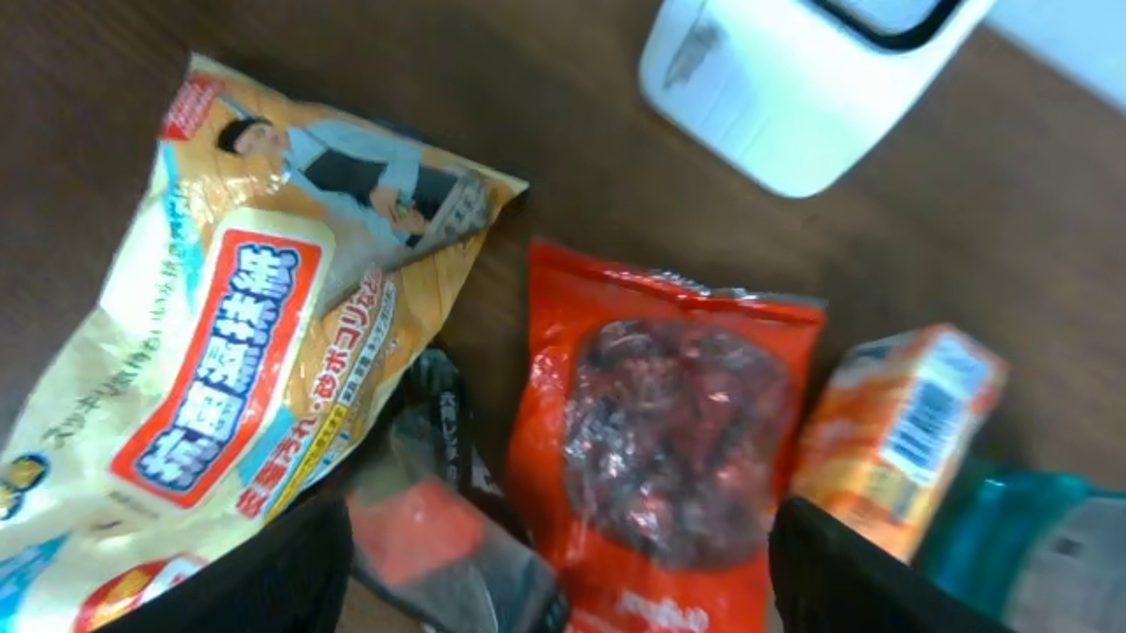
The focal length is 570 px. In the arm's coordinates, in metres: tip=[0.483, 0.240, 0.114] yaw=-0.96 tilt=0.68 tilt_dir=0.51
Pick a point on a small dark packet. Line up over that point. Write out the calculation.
Small dark packet: at (489, 598)
Going straight down, the gripper lands at: (536, 493)
Error right in the picture ≈ -0.013 m
Error up in the picture ≈ -0.025 m
Picture right, in the arm's axes = (cos(yaw), sin(yaw)) = (cos(-0.96), sin(-0.96)) = (0.574, -0.819)
Picture up, in the arm's axes = (-sin(yaw), cos(yaw)) = (0.819, 0.574)
Move = error right × picture right + error up × picture up = -0.013 × (0.574, -0.819) + (-0.025) × (0.819, 0.574) = (-0.028, -0.004) m
Target = tip + move = (0.483, 0.240) + (-0.028, -0.004) = (0.455, 0.236) m
Distance to move = √((-0.028)² + (-0.004)²) = 0.028 m
Already lined up (within 0.02 m)? 0.028 ≥ 0.02, so no
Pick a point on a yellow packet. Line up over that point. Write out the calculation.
Yellow packet: at (917, 384)
Going straight down, the gripper lands at: (536, 493)
Error right in the picture ≈ 0.114 m
Error up in the picture ≈ 0.032 m
Picture right, in the arm's axes = (cos(yaw), sin(yaw)) = (cos(-0.96), sin(-0.96)) = (0.574, -0.819)
Picture up, in the arm's axes = (-sin(yaw), cos(yaw)) = (0.819, 0.574)
Move = error right × picture right + error up × picture up = 0.114 × (0.574, -0.819) + 0.032 × (0.819, 0.574) = (0.092, -0.075) m
Target = tip + move = (0.483, 0.240) + (0.092, -0.075) = (0.575, 0.165) m
Distance to move = √(0.092² + (-0.075)²) = 0.119 m
Already lined up (within 0.02 m)? 0.119 ≥ 0.02, so no
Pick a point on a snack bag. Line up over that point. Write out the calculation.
Snack bag: at (646, 482)
Going straight down, the gripper lands at: (536, 493)
Error right in the picture ≈ 0.034 m
Error up in the picture ≈ 0.003 m
Picture right, in the arm's axes = (cos(yaw), sin(yaw)) = (cos(-0.96), sin(-0.96)) = (0.574, -0.819)
Picture up, in the arm's axes = (-sin(yaw), cos(yaw)) = (0.819, 0.574)
Move = error right × picture right + error up × picture up = 0.034 × (0.574, -0.819) + 0.003 × (0.819, 0.574) = (0.022, -0.026) m
Target = tip + move = (0.483, 0.240) + (0.022, -0.026) = (0.505, 0.214) m
Distance to move = √(0.022² + (-0.026)²) = 0.034 m
Already lined up (within 0.02 m)? 0.034 ≥ 0.02, so no
